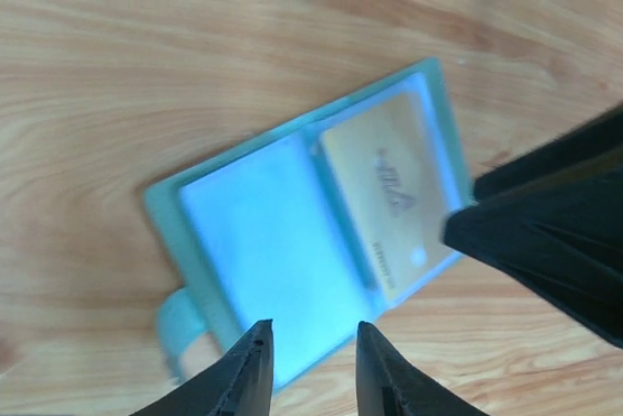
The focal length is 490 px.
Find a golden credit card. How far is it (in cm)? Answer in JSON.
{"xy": [377, 146], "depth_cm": 22.1}
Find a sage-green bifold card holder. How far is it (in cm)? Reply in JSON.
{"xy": [300, 219], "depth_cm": 20.9}
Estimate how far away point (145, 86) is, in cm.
17.9
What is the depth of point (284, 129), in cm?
20.8
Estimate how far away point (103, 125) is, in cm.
17.4
